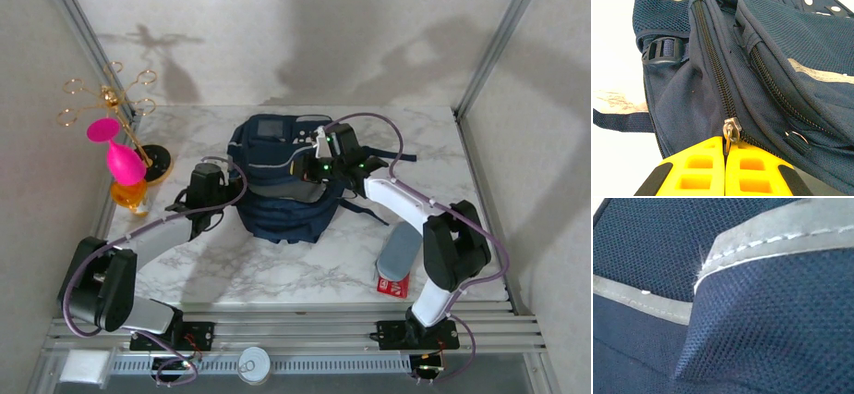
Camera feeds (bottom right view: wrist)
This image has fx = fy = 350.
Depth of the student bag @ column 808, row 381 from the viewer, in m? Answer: It's roughly 0.061 metres from the lens.
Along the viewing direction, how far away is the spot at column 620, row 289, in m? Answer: Maybe 0.142 metres.
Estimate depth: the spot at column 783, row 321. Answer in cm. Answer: Roughly 6.7 centimetres from the viewpoint.
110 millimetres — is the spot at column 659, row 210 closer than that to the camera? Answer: no
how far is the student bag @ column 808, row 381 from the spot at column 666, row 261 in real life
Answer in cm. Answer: I'd say 8.4 centimetres.
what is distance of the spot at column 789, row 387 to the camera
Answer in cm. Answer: Close to 6.3 centimetres.
